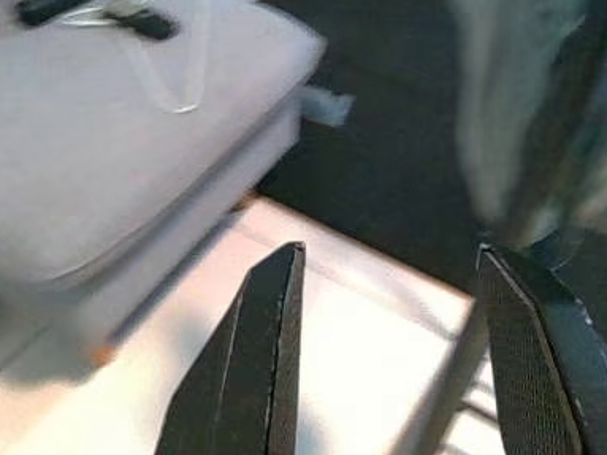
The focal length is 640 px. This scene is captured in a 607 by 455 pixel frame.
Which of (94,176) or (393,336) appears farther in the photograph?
(393,336)

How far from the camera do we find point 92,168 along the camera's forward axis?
59.1cm

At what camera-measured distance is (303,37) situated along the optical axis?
2.566ft

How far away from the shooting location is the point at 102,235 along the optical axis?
57.5 cm

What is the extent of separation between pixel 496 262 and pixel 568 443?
3.1 cm

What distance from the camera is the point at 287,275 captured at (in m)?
0.094

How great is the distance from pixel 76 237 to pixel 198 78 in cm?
23.0

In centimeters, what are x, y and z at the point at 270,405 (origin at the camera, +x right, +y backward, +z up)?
(-0.4, -7.3, -2.0)

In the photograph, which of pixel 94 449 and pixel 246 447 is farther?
pixel 94 449

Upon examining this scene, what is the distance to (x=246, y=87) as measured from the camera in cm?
70.2

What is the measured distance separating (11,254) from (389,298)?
18.53 inches

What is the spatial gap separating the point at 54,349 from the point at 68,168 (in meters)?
0.309

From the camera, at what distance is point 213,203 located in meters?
0.757

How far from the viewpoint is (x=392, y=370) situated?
78.5cm

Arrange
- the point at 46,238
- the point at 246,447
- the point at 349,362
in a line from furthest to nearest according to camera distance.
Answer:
the point at 349,362
the point at 46,238
the point at 246,447

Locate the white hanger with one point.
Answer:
(194,92)

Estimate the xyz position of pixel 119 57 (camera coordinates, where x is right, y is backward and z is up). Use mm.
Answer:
(-203, -705, 188)

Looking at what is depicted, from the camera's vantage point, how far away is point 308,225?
94.5cm
